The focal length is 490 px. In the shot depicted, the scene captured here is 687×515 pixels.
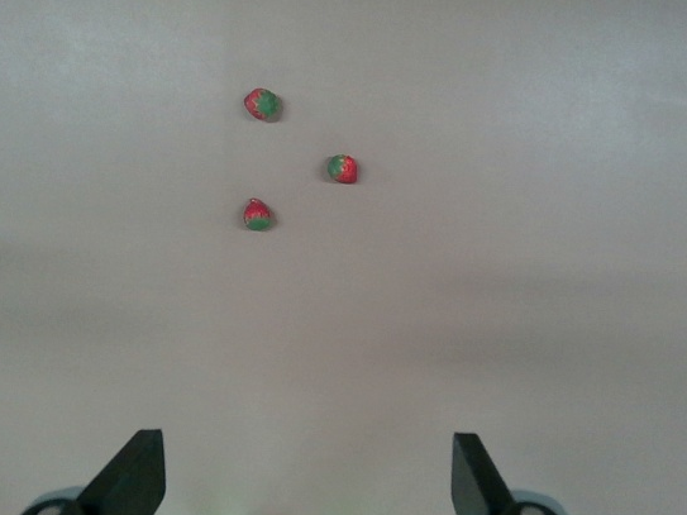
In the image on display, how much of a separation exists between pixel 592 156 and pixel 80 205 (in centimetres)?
60.3

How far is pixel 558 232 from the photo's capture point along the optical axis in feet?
1.947

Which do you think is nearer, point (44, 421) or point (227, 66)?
point (227, 66)

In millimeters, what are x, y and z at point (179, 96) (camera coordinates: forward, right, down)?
(545, -182, -178)

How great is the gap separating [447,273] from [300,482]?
351 mm

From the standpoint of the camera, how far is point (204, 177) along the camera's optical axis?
1.862 feet

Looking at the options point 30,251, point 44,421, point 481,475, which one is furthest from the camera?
point 44,421

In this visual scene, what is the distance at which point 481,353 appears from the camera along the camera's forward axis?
2.064ft

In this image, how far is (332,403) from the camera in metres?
0.640

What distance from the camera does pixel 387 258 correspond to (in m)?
0.596

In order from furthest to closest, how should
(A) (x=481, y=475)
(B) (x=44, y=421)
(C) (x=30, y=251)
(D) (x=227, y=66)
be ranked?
(B) (x=44, y=421) > (C) (x=30, y=251) > (D) (x=227, y=66) > (A) (x=481, y=475)

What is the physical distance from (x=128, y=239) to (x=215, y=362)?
18.5cm

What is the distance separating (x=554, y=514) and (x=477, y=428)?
59.2 centimetres

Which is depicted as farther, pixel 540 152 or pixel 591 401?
pixel 591 401

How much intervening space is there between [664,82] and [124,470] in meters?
0.655

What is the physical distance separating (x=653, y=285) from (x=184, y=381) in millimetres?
611

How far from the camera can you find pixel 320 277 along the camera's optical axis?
600 mm

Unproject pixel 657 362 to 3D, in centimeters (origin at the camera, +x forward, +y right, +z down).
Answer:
(63.9, 41.6, 13.9)

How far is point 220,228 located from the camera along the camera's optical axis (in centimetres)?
58.2

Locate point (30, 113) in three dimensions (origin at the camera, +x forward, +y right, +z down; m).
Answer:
(0.544, -0.348, -0.160)

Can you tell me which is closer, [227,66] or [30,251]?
[227,66]

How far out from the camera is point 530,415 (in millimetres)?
652

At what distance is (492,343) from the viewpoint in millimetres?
626
